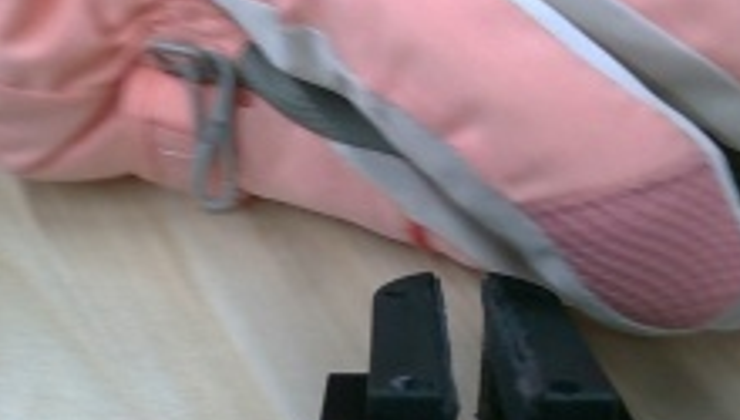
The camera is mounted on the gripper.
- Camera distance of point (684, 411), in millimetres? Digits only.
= 124
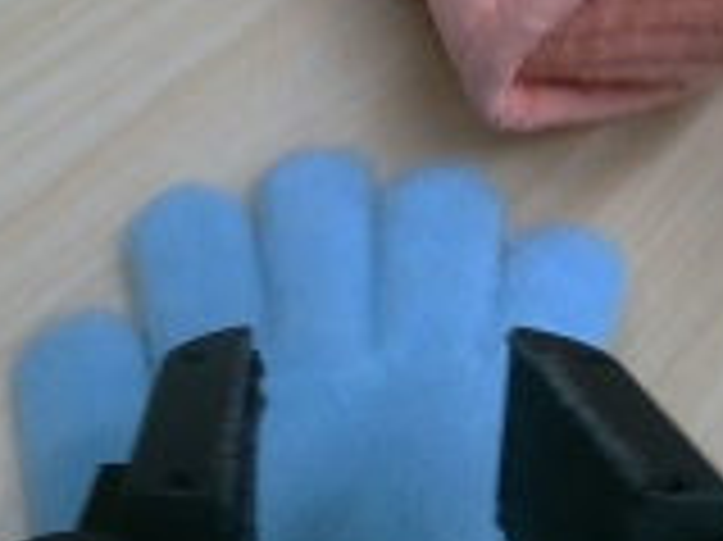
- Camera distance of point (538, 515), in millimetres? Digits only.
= 94
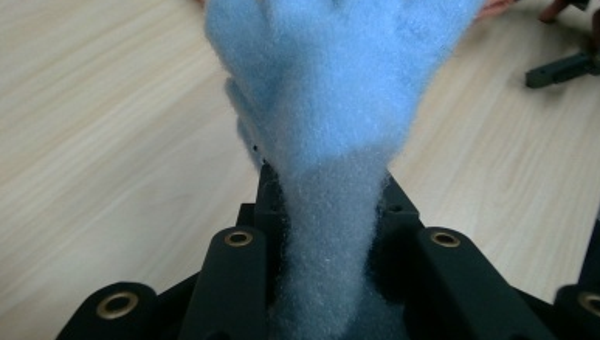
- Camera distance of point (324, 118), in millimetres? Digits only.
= 75
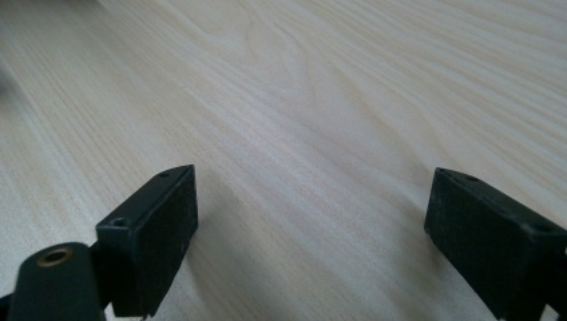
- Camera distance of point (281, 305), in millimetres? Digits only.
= 90
